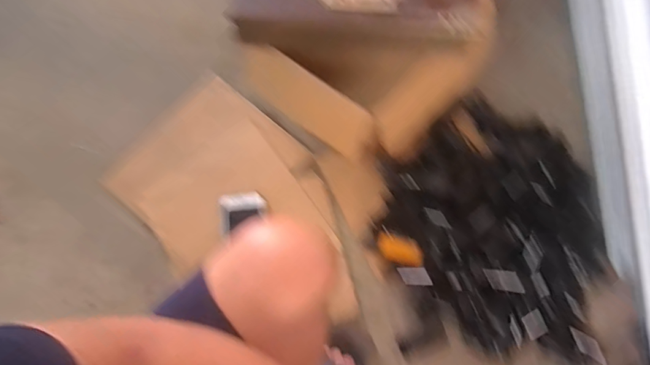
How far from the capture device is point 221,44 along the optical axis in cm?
91.1

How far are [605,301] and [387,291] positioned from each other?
14.02 inches

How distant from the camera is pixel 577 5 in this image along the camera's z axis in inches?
29.57

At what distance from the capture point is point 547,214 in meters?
0.712

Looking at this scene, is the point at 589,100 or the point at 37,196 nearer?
the point at 589,100

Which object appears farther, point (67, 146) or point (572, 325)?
point (67, 146)

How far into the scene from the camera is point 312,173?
31.69 inches

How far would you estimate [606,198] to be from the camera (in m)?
0.670

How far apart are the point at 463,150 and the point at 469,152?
11 mm

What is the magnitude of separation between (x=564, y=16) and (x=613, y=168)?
0.995 feet

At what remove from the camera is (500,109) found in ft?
2.669

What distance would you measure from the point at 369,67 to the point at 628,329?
0.628m

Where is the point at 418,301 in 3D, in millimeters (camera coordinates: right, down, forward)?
(157, 199, 719)

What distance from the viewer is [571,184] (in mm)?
751

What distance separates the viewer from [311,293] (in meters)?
0.391

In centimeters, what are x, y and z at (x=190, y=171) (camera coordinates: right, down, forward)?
(-25.2, -2.1, 80.1)

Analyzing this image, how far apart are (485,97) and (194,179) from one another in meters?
0.578

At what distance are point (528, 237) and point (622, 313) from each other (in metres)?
0.193

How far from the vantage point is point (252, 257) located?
1.261 ft

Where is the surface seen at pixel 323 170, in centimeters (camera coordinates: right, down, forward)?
(-0.3, -2.2, 80.0)

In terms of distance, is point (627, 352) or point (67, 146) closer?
point (627, 352)
